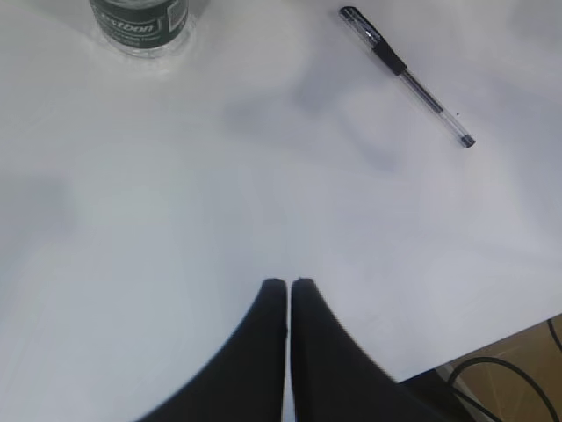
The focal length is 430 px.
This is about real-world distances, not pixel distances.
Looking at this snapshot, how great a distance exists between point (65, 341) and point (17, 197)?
0.098 m

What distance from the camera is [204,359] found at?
298mm

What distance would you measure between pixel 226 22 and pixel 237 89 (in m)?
0.050

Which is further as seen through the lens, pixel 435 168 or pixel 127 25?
pixel 435 168

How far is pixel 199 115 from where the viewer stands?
311 millimetres

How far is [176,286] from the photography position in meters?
0.298

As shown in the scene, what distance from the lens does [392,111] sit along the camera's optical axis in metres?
0.343

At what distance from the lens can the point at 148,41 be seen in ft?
0.890

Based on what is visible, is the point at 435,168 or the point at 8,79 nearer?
the point at 8,79

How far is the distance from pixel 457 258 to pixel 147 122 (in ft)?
0.845

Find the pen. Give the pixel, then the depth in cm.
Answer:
[408,79], 34.7 cm

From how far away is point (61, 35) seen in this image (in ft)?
0.971

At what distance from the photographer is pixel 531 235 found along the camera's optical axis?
36.0cm

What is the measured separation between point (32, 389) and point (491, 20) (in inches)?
17.34

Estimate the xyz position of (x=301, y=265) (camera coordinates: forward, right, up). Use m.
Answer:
(0.318, 0.015, -0.050)

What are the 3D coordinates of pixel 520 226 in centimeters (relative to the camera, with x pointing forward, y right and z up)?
(35.9, 19.7, -2.4)

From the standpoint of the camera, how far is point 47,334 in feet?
0.918

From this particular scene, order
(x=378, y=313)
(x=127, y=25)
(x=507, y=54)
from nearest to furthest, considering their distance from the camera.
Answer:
(x=127, y=25)
(x=378, y=313)
(x=507, y=54)
